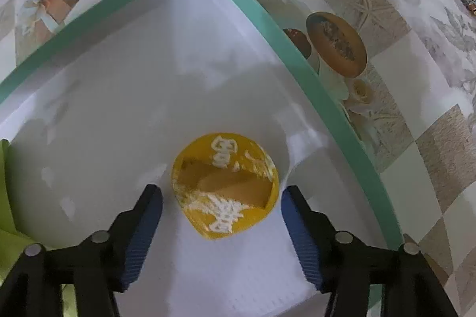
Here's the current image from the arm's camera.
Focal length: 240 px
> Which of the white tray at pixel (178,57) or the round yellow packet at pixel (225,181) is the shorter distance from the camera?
round yellow packet
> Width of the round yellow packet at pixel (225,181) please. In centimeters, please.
4.9
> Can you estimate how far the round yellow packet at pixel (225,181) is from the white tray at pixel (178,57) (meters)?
0.081
